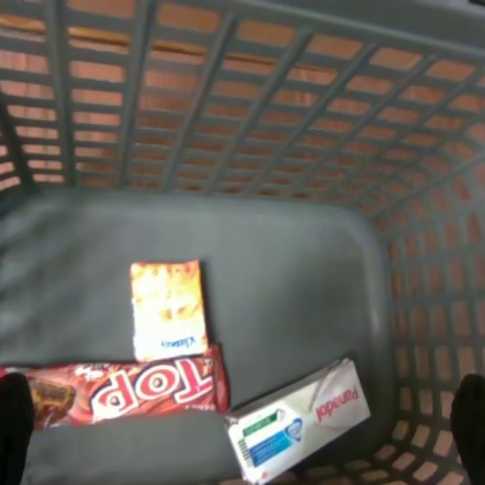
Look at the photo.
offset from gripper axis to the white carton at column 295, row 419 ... Right 41 millimetres, then down 202 millimetres.
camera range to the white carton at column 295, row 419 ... 341 millimetres.
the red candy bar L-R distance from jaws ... Left 113 millimetres.
